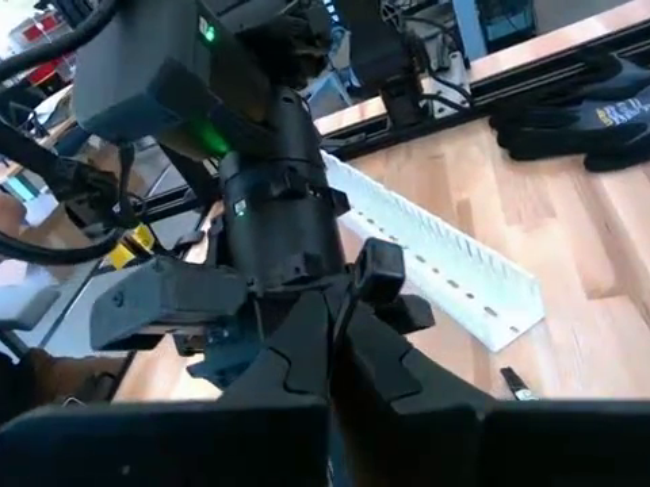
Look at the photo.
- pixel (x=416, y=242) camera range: 0.477 meters
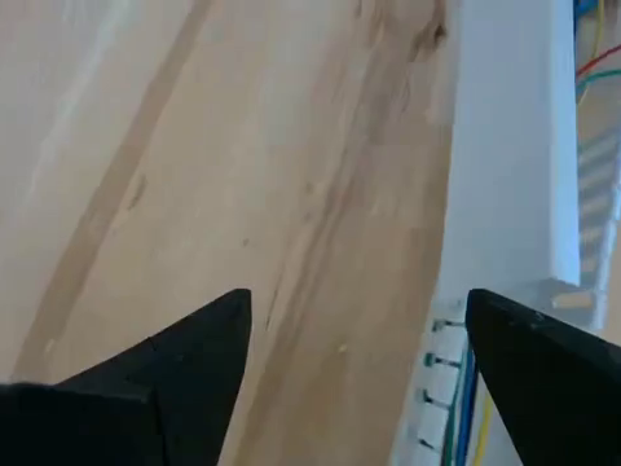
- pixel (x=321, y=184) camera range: 0.221 meters
